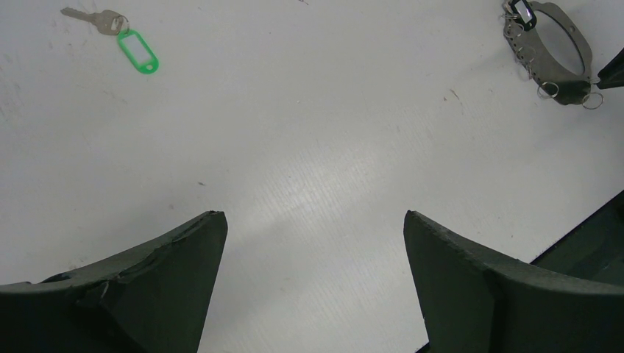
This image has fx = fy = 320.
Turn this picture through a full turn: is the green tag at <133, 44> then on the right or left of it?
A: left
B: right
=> A
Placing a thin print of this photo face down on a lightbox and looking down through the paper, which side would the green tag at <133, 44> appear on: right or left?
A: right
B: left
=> A
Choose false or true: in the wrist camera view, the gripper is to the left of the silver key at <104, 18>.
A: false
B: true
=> A
